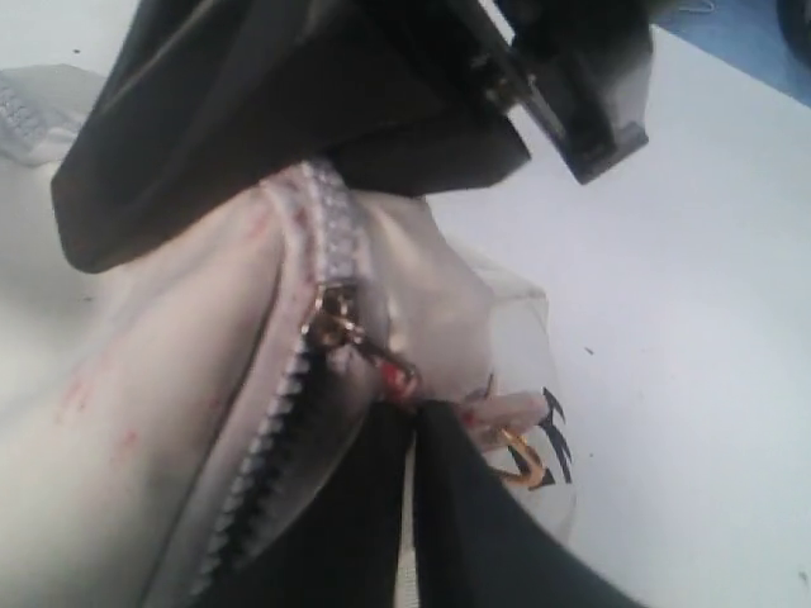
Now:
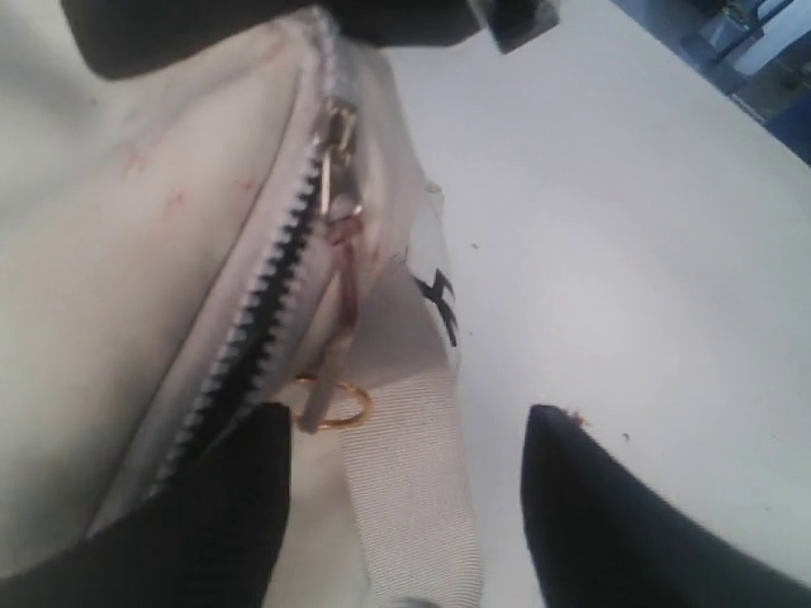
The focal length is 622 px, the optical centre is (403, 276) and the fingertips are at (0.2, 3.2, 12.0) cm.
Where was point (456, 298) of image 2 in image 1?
[567, 420]
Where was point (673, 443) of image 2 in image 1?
out of view
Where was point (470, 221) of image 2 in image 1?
[582, 322]
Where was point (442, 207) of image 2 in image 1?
[547, 313]
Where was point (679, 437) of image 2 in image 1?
out of view
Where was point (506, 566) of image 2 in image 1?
out of view
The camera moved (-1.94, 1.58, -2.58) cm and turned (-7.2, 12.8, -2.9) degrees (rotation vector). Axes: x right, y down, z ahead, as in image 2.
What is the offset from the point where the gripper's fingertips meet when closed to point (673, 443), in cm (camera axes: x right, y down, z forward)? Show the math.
Match in image 1: out of view, so can't triangulate
Estimated depth ≈ 32.5 cm
Right of the camera ≈ 13.9 cm
Down from the camera ≈ 8.7 cm
From the fingertips = (right, down, depth) - fingertips = (13.9, 8.7, 32.5) - (0.2, 3.2, 12.0) = (13.7, 5.5, 20.5) cm
Between the fingers? no
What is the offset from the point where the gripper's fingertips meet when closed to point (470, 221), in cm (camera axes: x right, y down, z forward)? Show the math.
Match in image 1: (582, 322)
Lens distortion: small
Without the rotation = (582, 322) rotated by (7.2, -12.8, 2.9) degrees = (438, 248)
Parallax in x = 438 - 470 = -32 px
Pixels from centre = 438 - 403 = 35 px
Depth = (focal length × move right - pixels from centre × move ahead) / parallax = (622 × (-1.94) - 35 × (-2.58)) / (-32) = (-1206.68 - (-90.3)) / (-32) = -1116.38 / (-32) = 34.9 cm
Right of the camera = (x - centre x) × depth / focal length = (470 - 403) × 34.9 / 622 = 3.8 cm
Down from the camera = (y - centre y) × depth / focal length = (221 - 276) × 34.9 / 622 = -3.1 cm
From the fingertips = (right, down, depth) - fingertips = (3.8, -3.1, 34.9) - (0.2, 3.2, 12.0) = (3.6, -6.3, 22.9) cm
Between the fingers? no
